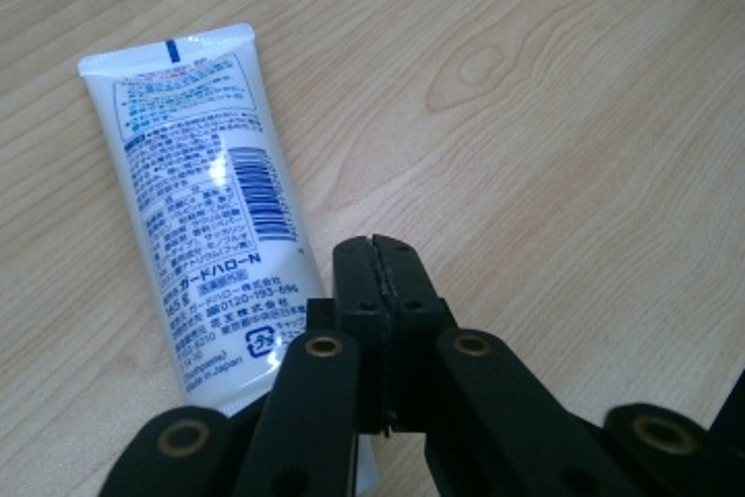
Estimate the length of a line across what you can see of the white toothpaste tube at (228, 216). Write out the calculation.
Actual size ~ 4.2 cm
Edge pixels: (140, 241), (294, 199)
Apparent size = sqrt((294 - 140)**2 + (241 - 199)**2) = 160 px
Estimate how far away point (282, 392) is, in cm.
6.1
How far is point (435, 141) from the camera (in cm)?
16.2
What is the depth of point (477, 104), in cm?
16.9
